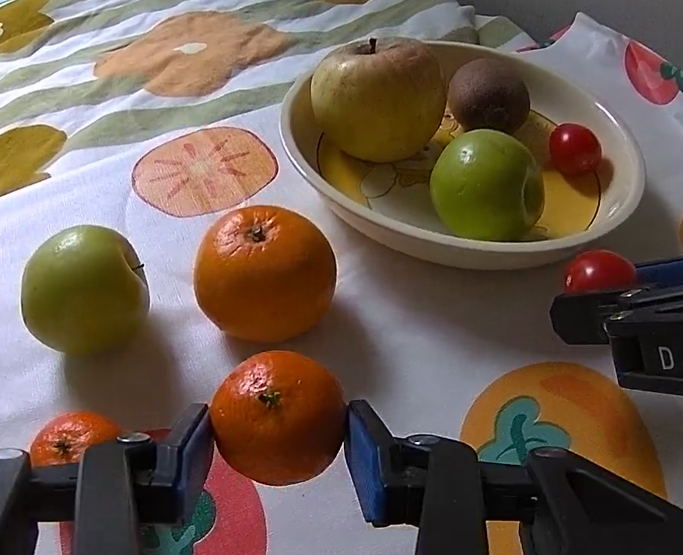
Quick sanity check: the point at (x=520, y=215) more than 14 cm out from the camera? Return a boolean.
True
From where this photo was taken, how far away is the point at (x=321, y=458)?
13.5 cm
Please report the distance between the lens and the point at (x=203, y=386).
22.3 cm
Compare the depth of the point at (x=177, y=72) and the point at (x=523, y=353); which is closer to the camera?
The point at (x=523, y=353)
